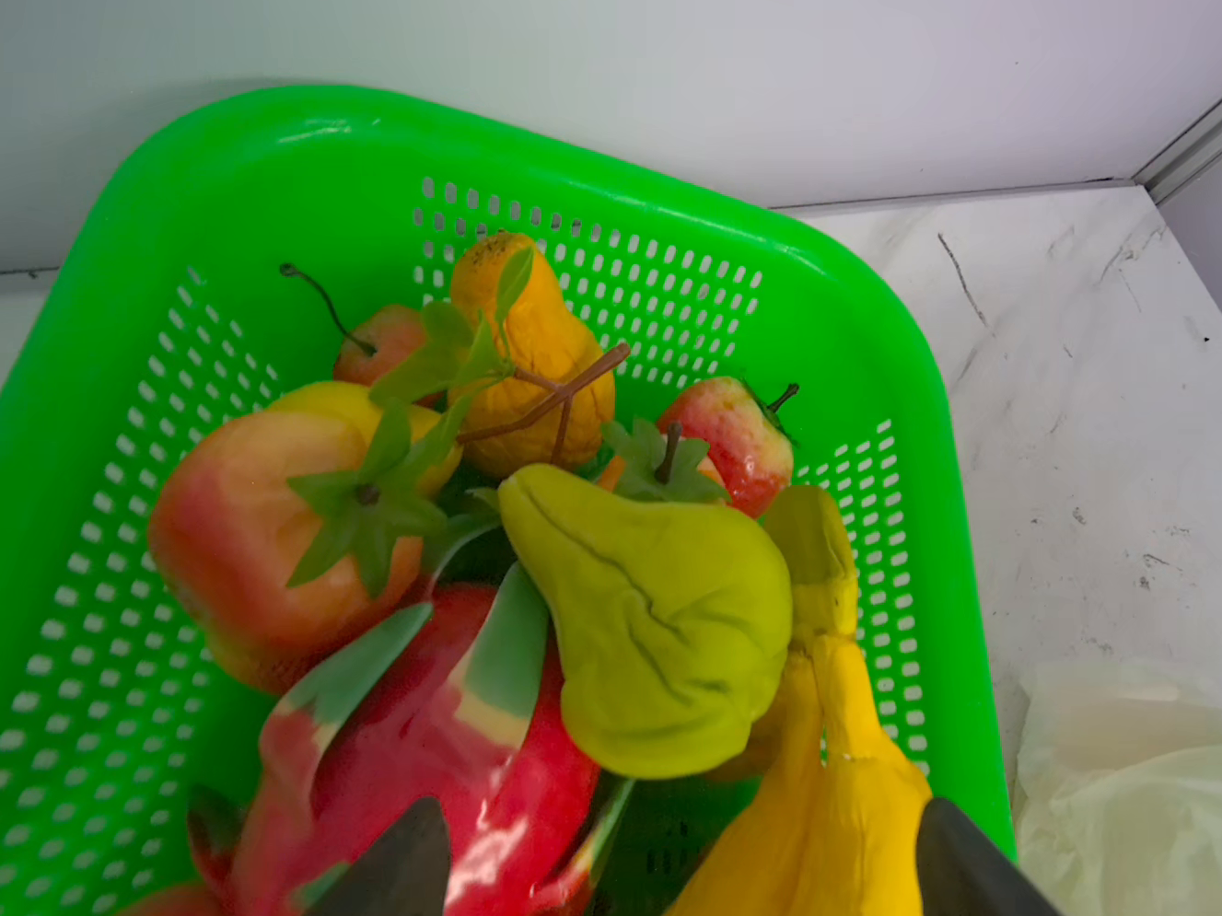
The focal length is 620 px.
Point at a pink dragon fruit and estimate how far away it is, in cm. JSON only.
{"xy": [435, 743], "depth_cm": 14.1}
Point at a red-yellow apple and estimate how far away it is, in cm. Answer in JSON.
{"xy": [252, 532], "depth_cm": 13.9}
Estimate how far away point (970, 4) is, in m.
0.32
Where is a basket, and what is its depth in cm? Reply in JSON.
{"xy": [358, 131], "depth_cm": 19.5}
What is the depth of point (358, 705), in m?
0.14
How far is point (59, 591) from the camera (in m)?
0.14
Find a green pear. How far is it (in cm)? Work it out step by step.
Location: (654, 630)
Opposite edges: (555, 629), (782, 557)
Apparent size = √((782 − 555)² + (629 − 557)²) = 238 px
Physical size ≈ 5.9 cm
Depth = focal length × physical size / apparent size = 620 × 5.9 / 238 = 15.4 cm
